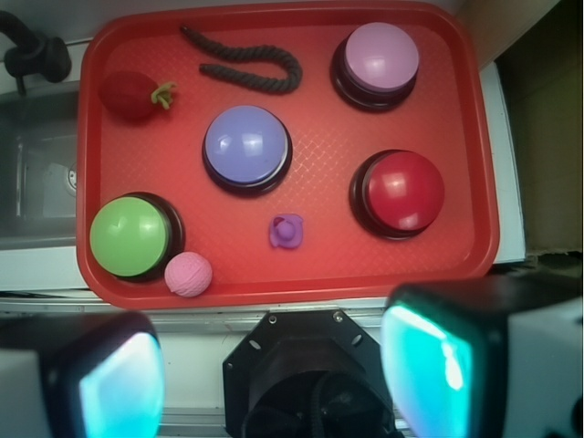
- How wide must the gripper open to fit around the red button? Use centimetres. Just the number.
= 7.4
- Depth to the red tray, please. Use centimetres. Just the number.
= 27.6
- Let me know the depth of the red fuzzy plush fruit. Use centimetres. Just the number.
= 26.4
